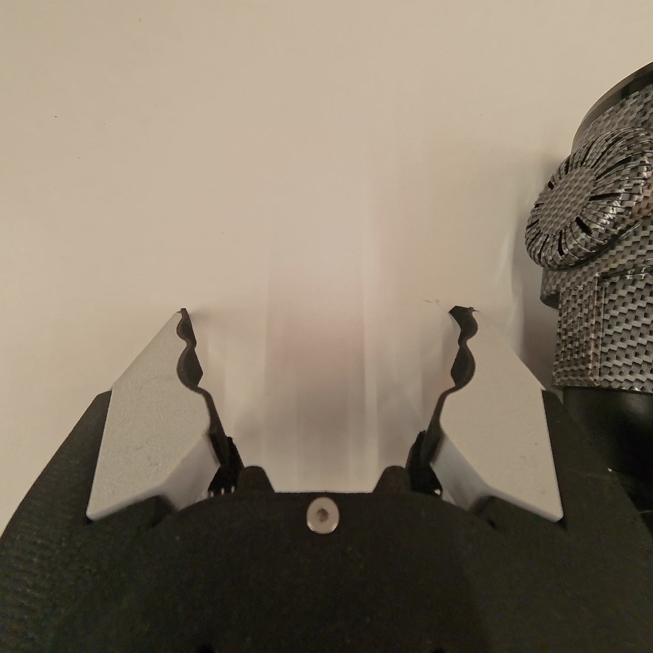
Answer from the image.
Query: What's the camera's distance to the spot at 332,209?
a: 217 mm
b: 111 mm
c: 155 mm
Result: c
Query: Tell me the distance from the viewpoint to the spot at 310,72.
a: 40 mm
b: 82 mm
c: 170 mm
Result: c
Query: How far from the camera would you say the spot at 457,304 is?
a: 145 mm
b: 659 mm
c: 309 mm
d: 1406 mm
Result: a
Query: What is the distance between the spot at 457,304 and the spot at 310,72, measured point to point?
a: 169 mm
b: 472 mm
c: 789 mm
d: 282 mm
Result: a
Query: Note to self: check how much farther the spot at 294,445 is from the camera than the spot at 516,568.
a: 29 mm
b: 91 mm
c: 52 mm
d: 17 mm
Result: b
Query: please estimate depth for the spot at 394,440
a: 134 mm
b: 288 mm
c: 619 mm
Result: a
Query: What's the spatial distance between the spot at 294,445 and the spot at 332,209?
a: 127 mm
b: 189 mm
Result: a
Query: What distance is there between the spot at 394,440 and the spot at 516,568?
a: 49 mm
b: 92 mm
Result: b
